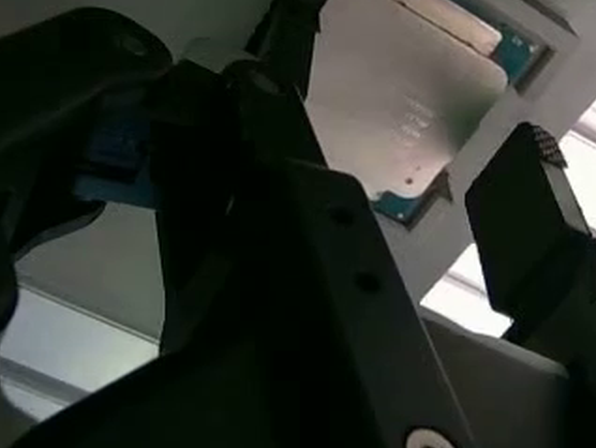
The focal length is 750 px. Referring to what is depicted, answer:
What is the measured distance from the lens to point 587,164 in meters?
0.185

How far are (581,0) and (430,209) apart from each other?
58mm

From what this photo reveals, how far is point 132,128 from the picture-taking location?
105 mm

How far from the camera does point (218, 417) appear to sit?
0.072 m

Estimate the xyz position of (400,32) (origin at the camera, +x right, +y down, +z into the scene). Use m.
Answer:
(0.021, -0.039, 0.147)

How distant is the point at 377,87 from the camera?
15.4 centimetres

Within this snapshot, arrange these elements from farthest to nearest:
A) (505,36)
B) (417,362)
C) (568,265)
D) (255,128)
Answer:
(505,36) → (568,265) → (255,128) → (417,362)

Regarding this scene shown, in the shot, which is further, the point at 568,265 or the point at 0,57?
the point at 568,265

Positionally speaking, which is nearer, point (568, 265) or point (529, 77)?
point (568, 265)

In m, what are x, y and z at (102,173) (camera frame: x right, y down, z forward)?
(-0.027, -0.007, 0.106)

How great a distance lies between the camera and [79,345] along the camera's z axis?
234 millimetres

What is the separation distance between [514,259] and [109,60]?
0.077 m

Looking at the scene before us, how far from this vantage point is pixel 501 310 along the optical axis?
5.16 inches

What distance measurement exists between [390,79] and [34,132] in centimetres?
8.5

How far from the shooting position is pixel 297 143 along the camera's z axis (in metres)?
0.103

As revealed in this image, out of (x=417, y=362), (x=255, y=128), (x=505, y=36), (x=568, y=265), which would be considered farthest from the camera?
(x=505, y=36)

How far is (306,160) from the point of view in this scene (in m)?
0.100

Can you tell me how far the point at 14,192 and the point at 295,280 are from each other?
0.116 ft

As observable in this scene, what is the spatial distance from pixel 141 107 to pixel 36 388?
167mm

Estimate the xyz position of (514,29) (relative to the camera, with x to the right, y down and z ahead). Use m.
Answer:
(0.046, -0.041, 0.150)

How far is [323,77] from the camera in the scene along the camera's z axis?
15.5cm
